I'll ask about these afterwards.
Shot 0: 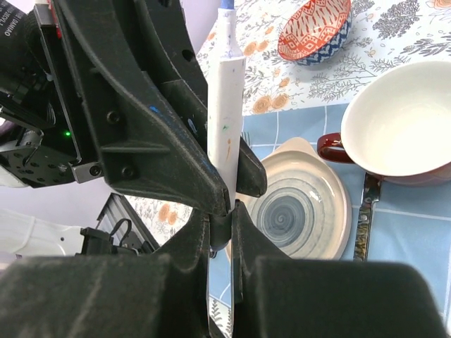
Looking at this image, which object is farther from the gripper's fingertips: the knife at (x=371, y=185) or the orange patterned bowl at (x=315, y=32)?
The orange patterned bowl.
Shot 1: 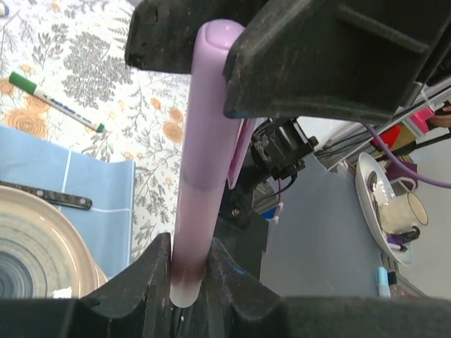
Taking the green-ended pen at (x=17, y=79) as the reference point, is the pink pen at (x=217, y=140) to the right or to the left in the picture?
Right.
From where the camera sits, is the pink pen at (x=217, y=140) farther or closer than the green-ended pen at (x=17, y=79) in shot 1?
Closer.
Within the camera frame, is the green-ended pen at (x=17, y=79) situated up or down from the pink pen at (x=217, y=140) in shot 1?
Up.
